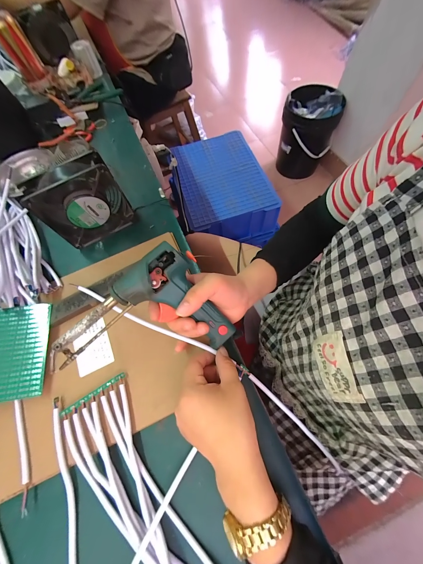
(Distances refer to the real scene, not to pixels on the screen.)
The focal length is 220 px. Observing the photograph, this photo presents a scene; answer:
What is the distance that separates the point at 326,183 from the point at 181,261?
1.622m

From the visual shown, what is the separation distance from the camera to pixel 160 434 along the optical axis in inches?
10.46

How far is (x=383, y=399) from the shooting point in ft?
0.547

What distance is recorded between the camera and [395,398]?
0.526 feet

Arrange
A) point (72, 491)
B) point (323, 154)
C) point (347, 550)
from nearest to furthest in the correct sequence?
1. point (72, 491)
2. point (347, 550)
3. point (323, 154)

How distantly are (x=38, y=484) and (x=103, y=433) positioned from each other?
94 millimetres

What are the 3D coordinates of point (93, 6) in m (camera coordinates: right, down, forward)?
(-0.378, -0.880, 0.696)

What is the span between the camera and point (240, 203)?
0.815 meters

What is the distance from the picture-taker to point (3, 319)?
1.021 feet

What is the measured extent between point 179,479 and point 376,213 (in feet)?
1.122

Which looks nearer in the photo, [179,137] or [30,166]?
[30,166]

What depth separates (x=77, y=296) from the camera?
32.6 cm

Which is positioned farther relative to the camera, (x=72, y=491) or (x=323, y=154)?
(x=323, y=154)

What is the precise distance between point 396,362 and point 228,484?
0.570ft

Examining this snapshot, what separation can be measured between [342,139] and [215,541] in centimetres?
175.1

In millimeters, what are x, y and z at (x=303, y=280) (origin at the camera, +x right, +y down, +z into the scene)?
(167, -4, 394)

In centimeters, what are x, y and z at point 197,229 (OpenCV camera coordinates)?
(-5.1, -18.9, 77.8)

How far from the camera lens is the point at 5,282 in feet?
1.085

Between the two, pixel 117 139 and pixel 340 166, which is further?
pixel 340 166

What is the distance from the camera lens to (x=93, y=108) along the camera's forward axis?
0.545 m

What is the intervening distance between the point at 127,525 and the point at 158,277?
0.263 meters

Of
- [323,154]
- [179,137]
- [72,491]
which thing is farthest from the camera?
[179,137]

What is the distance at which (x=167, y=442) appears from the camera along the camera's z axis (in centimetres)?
26.2
